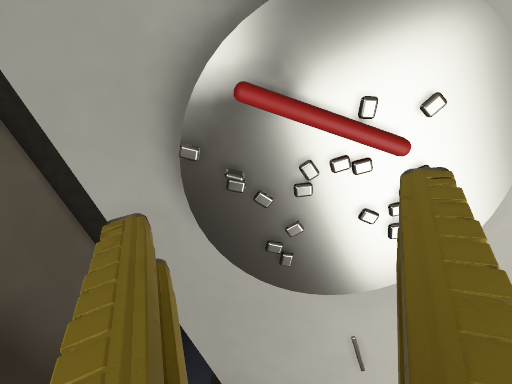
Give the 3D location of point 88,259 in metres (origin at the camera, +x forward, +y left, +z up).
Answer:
(1.353, 0.816, -0.329)

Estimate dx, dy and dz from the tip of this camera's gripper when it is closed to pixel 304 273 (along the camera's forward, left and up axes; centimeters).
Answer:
(30.7, -7.0, -11.4)

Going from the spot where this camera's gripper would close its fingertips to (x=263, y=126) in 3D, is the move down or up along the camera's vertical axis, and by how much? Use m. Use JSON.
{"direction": "up", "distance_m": 0.099}

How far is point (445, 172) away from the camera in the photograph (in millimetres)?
116

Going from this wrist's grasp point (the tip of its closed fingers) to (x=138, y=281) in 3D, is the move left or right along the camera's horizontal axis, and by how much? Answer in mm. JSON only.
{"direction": "left", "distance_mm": 49}

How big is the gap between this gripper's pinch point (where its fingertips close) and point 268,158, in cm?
22.6

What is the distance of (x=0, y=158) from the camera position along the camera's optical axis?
1.09m

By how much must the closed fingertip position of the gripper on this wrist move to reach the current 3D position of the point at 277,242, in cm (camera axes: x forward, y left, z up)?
(27.2, -2.3, -5.7)

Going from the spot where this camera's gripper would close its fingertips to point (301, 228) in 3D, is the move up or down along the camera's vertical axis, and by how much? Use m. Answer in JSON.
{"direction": "down", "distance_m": 0.034}

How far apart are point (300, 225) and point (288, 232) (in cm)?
2.0

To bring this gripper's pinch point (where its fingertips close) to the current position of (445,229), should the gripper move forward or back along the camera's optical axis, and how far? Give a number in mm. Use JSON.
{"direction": "back", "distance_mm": 59}

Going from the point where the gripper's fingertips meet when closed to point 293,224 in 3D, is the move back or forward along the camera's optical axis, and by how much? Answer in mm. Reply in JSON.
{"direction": "forward", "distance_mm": 254}

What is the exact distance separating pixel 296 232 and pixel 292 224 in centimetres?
1.4

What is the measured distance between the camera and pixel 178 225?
48.7 centimetres

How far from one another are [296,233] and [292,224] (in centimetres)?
1.5

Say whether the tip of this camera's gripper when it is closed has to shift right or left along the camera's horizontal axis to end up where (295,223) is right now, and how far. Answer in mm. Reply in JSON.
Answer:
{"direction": "right", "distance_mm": 48}

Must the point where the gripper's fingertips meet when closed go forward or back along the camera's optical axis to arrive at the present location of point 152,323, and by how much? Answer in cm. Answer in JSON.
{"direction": "back", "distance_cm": 6.3}

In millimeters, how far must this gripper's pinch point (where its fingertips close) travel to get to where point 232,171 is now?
222

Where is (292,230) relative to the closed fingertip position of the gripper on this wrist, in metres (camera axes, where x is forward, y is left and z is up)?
(0.256, -0.044, -0.037)

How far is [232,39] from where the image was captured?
301mm
